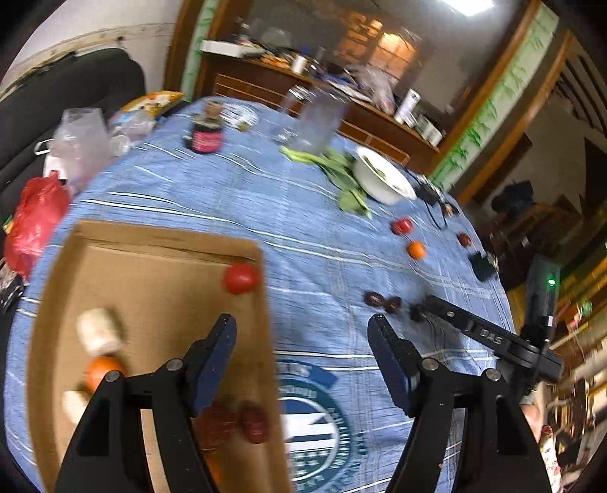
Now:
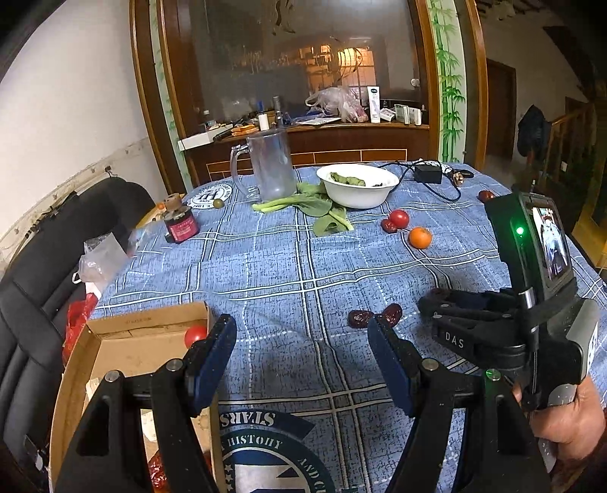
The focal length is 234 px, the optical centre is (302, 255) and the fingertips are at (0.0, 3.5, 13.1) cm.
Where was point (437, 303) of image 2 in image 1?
[438, 310]
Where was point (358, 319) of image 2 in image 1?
[374, 298]
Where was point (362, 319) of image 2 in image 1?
[376, 300]
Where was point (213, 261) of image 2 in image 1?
[244, 192]
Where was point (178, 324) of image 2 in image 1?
[213, 254]
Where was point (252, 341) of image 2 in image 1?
[289, 293]
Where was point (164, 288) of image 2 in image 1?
[186, 202]
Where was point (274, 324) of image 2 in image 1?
[308, 281]
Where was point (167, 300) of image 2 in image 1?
[194, 221]
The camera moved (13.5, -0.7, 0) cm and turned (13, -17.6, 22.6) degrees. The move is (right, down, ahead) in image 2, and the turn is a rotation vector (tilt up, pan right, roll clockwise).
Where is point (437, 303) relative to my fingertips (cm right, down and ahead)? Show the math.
In image 1: (438, 310)
Lens distortion: too large to triangulate
Estimated depth: about 18.8 cm
Right of the camera: about 12.5 cm
Down from the camera: about 4.5 cm
From the fingertips = (right, down, depth) - fingertips = (12.5, 4.5, 18.8) - (0.0, 3.5, 13.1) = (12.5, 1.0, 5.7) cm
Is that point where the fingertips would close? no
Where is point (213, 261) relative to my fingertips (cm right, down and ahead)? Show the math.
In image 1: (244, 192)
Lens distortion: small
Without the rotation = (244, 192) rotated by (-13, 17.6, -22.6) degrees = (308, 258)
Parallax in x = 308 - 213 = 95 px
Pixels from centre = 308 - 302 = 6 px
Depth = (focal length * move right - pixels from centre * move ahead) / parallax = (234 * 13.5 - 6 * 0) / 95 = (3159 - 0) / 95 = 3159 / 95 = 33.3 cm
Right of the camera: about -13.3 cm
Down from the camera: about 0.9 cm
From the fingertips = (right, down, depth) - fingertips = (-13.3, 0.9, 33.3) - (0.0, 3.5, 13.1) = (-13.3, -2.6, 20.2) cm
Is that point where the fingertips would close? no
